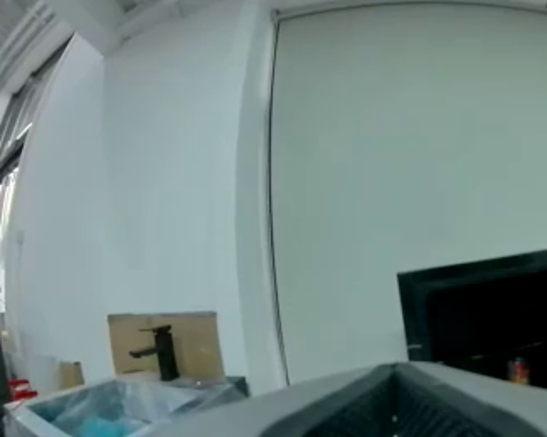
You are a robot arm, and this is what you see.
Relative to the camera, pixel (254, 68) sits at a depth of 1380 mm.
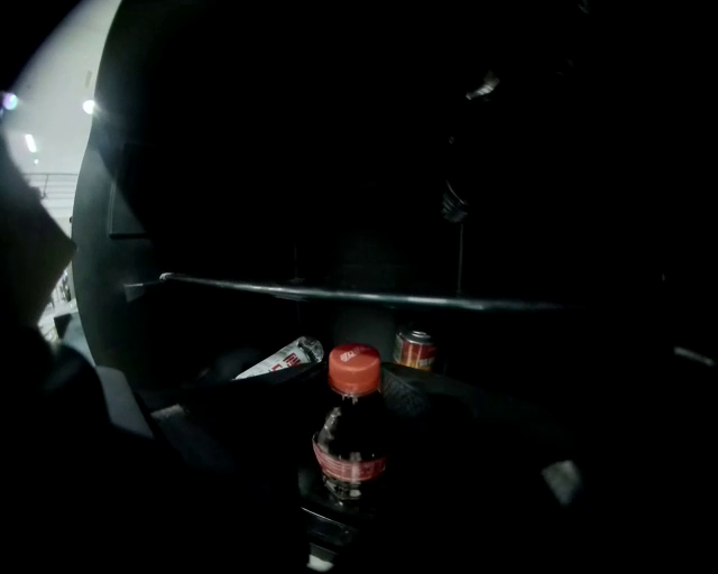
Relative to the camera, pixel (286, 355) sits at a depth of 263 mm.
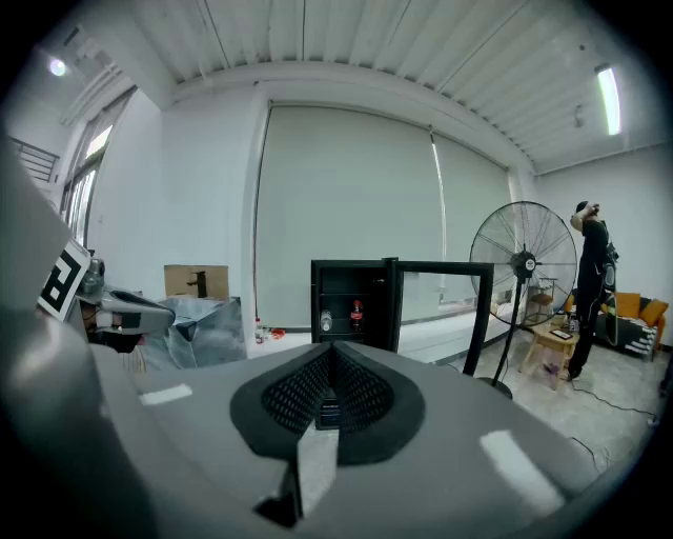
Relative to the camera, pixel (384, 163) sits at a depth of 1328 mm.
